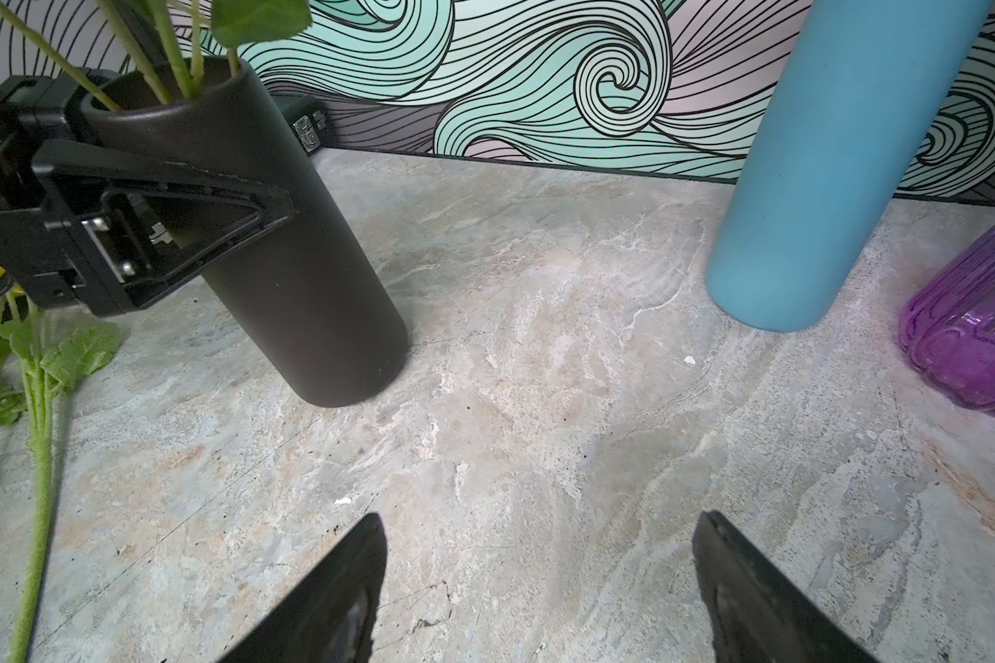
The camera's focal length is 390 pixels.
<question>Copying the photo's arrangement of the black vase near <299, 287> and the long green stem near <122, 31> onto a shelf, which side would the long green stem near <122, 31> occupy, left or right?</question>
<answer>Left.</answer>
<question>Which way do you tap the long green stem near <122, 31>, left or right in this view, to close the gap between it and the purple vase near <990, 323>?</question>
<answer>Right.</answer>
<question>If the photo were flipped upside down, which of the blue vase near <889, 33> or the purple vase near <990, 323> would end up nearer the bottom edge?</question>
<answer>The blue vase.</answer>
<question>If a robot that mixes up left and right were told to grab the one on the left in this view, which of the blue vase near <889, 33> or the black vase near <299, 287> would it grab?</question>
<answer>The blue vase.</answer>
<question>If the hand sits mid-frame, which side of it, left or right, has more room to spare because of the purple vase near <990, 323>?</question>
<answer>Left.</answer>
